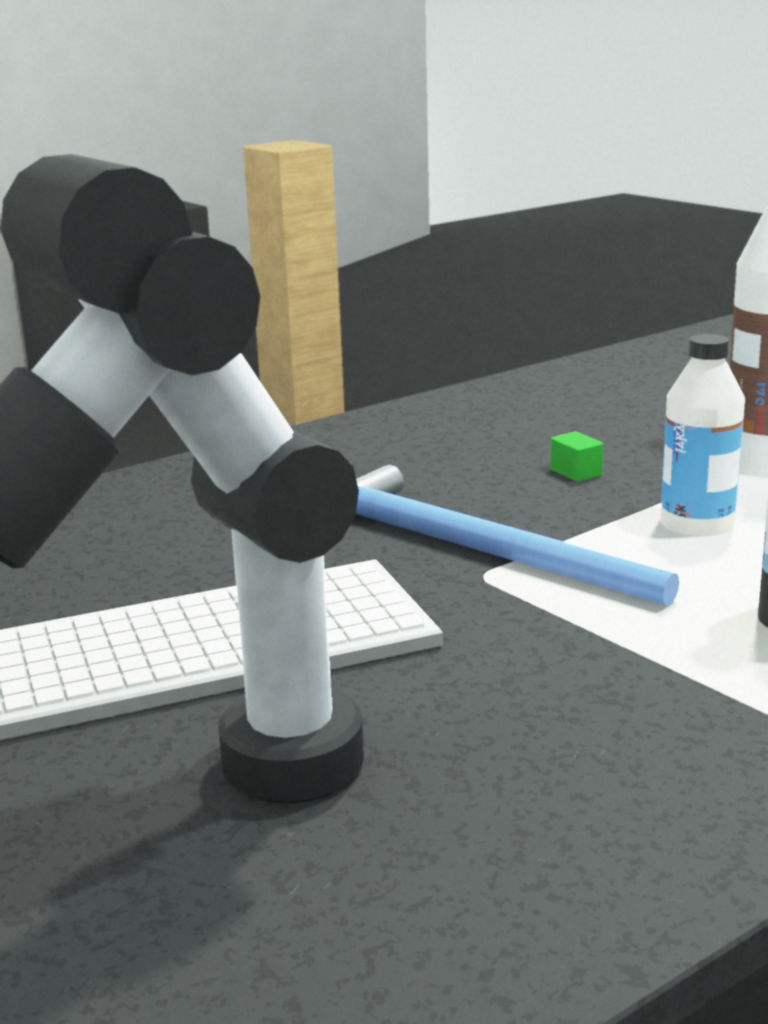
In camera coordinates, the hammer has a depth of 39.7 in.
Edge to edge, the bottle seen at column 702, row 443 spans 2.3 in.
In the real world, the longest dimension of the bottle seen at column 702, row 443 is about 6.4 in.
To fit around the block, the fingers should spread 1.9 in.
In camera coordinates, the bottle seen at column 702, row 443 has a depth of 40.4 in.
